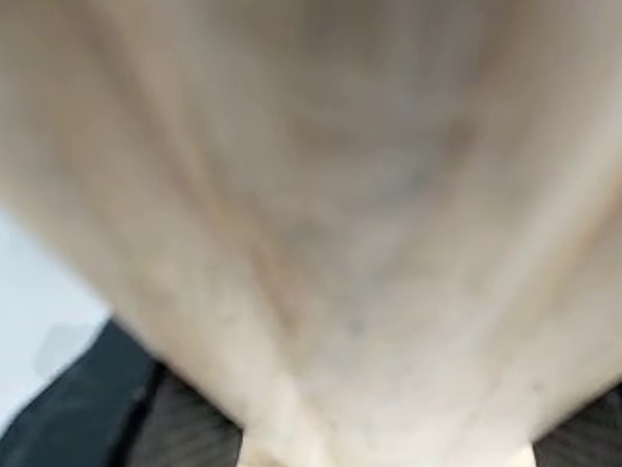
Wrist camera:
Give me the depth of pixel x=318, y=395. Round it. Pixel x=318, y=395 sits about 7 centimetres away.
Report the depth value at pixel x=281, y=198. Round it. Roughly 5 centimetres.
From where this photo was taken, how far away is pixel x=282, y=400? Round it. Close to 7 centimetres.
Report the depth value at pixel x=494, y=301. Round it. Approximately 6 centimetres.
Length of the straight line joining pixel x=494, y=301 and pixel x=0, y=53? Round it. About 5 centimetres.
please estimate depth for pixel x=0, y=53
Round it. That's 5 centimetres.
